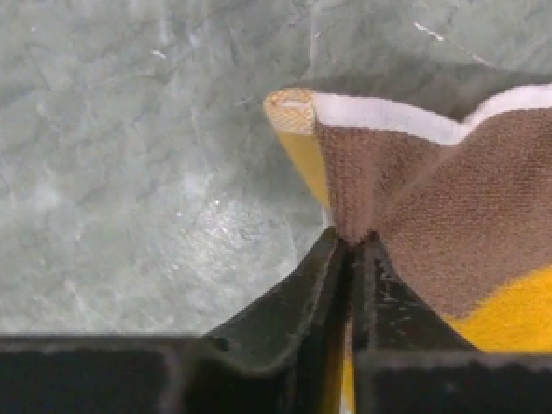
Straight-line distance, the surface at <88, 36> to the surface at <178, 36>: 0.019m.
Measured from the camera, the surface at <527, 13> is 0.128m away.
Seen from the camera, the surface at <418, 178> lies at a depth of 0.148m.
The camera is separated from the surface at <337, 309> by 0.100m.
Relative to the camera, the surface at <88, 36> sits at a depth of 0.134m.
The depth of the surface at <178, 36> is 0.134m.
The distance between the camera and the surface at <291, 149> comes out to 0.147m.
